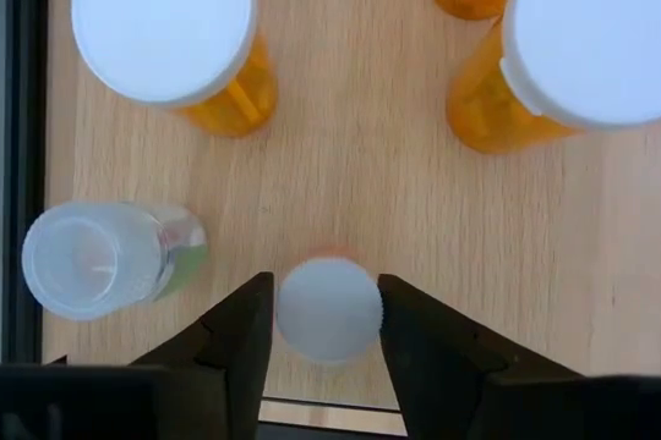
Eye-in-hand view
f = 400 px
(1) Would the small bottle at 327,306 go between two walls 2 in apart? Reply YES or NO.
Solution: YES
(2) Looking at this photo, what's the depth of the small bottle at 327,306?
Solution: around 3.6 in
